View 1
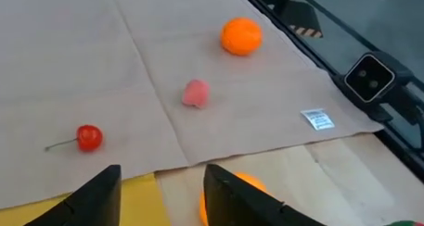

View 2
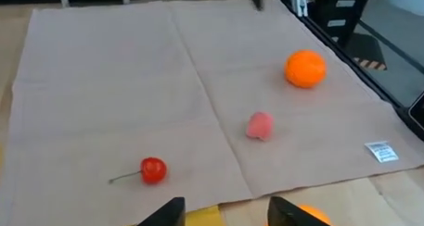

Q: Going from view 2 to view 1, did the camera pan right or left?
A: right
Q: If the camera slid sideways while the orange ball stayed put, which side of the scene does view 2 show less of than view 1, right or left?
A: right
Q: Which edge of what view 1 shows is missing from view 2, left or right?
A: right
